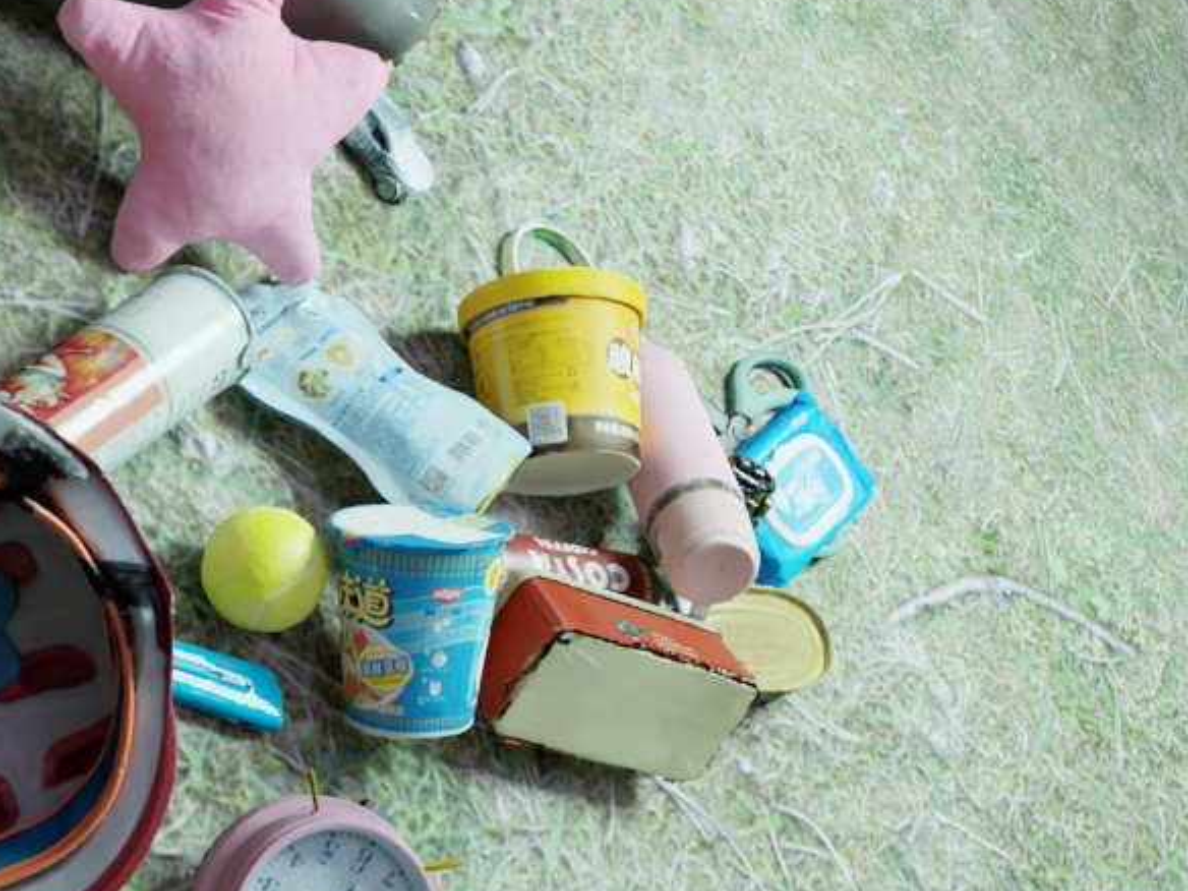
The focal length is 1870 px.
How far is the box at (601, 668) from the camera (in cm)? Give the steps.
Edges: (488, 648), (747, 713)
Real span across the line of sight ≈ 15.6 cm
Apparent span = √((747 - 488)² + (713 - 648)²) = 267 px
Distance = focal length × real span / apparent span = 1870 × 15.6 / 267 = 109.3 cm
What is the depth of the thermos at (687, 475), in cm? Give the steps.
Edges: (640, 347), (732, 597)
Real span across the line of sight ≈ 17.0 cm
Apparent span = √((732 - 640)² + (597 - 347)²) = 266 px
Distance = focal length × real span / apparent span = 1870 × 17.0 / 266 = 119.5 cm
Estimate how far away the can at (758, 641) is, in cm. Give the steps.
Edges: (741, 593), (811, 686)
Real span across the line of sight ≈ 7.7 cm
Apparent span = √((811 - 741)² + (686 - 593)²) = 116 px
Distance = focal length × real span / apparent span = 1870 × 7.7 / 116 = 124.1 cm
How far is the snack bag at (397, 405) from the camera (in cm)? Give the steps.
Edges: (239, 291), (500, 492)
Real span across the line of sight ≈ 18.9 cm
Apparent span = √((500 - 239)² + (492 - 291)²) = 329 px
Distance = focal length × real span / apparent span = 1870 × 18.9 / 329 = 107.4 cm
